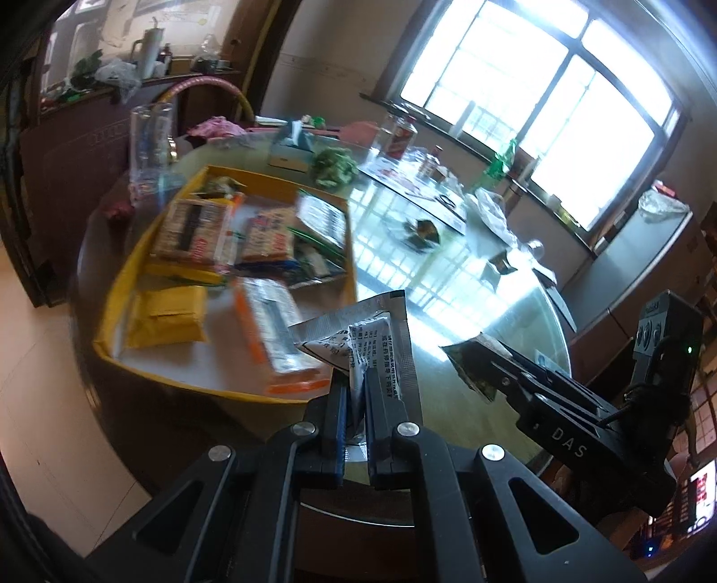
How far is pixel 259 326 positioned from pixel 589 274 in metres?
1.976

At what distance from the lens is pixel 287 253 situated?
279mm

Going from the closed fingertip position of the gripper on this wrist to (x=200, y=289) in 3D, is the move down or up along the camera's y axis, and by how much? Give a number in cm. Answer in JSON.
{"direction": "up", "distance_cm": 4.8}

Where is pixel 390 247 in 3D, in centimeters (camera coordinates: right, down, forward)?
(6.0, -9.5, 45.9)

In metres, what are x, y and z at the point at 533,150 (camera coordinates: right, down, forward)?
(1.147, -0.988, 1.299)

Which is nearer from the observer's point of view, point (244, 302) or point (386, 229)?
point (244, 302)

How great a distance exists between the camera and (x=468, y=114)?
1.270 m

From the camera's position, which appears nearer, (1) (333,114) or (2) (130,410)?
(2) (130,410)

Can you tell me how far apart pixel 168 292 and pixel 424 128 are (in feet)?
5.674

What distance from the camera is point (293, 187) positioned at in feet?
1.245

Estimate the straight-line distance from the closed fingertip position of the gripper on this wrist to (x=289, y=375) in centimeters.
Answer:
9.6

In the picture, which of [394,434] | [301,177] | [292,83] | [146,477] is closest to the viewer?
[394,434]

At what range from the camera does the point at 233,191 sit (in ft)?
1.045

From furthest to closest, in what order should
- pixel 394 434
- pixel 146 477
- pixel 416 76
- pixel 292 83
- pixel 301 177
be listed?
pixel 292 83 > pixel 416 76 > pixel 301 177 > pixel 146 477 > pixel 394 434

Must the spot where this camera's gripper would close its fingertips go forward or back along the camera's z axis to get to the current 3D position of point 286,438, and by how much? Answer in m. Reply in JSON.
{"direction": "back", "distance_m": 0.059}

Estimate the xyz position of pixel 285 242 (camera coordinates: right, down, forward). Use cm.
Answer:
(-7.6, -6.6, 29.0)

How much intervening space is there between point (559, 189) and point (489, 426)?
1.817 metres

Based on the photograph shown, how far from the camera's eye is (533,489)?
0.047 metres

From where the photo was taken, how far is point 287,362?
211 millimetres

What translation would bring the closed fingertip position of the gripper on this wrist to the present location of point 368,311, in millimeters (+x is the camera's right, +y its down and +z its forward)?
(7, -31, 5)

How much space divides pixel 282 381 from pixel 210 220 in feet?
0.578

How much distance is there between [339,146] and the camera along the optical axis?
71.1cm

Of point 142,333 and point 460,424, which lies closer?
point 142,333

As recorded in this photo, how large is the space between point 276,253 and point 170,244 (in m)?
0.112

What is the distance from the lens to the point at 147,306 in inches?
7.62

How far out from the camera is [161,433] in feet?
0.604

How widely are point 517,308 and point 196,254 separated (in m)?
0.614
